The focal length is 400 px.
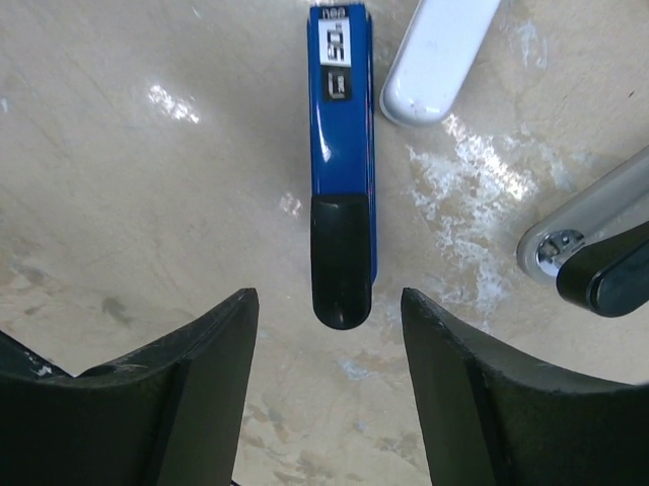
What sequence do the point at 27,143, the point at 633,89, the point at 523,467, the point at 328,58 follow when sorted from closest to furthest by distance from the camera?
the point at 523,467, the point at 328,58, the point at 633,89, the point at 27,143

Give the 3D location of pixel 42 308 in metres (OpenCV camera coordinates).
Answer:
(-0.196, 0.040, 0.266)

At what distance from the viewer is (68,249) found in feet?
0.819

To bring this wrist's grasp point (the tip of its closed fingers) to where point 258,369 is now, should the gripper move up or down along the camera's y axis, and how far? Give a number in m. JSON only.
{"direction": "down", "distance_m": 0.063}

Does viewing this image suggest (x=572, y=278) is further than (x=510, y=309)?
No

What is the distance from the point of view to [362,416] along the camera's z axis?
0.277 meters

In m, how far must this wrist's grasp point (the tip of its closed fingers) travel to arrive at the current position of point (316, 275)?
0.029

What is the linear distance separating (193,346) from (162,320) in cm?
19.2

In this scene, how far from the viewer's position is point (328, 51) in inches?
6.58

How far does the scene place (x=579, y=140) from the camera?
207mm

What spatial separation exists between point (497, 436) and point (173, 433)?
5.6 centimetres

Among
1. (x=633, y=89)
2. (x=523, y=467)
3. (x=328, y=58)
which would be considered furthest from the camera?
(x=633, y=89)

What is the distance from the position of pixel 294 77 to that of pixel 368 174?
2.93 inches

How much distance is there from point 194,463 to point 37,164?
23.0 cm

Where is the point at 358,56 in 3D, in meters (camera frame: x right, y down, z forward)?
(0.011, -0.082, 0.167)

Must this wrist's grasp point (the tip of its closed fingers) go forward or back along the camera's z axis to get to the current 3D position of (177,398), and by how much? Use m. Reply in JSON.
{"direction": "back", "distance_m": 0.076}

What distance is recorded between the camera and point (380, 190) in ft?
0.734

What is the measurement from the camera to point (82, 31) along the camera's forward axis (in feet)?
0.678

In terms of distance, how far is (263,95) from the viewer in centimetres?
21.1

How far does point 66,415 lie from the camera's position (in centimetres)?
4.8

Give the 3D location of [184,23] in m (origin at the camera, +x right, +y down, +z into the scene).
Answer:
(-0.076, -0.116, 0.202)

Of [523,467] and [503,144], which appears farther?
[503,144]

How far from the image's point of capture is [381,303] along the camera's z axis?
0.247 m

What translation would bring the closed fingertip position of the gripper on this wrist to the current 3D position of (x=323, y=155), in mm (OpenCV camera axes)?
(-2, -58, 23)

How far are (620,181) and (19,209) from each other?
347mm

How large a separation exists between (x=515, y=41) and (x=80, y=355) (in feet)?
1.085

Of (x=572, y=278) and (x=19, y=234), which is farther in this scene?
(x=19, y=234)
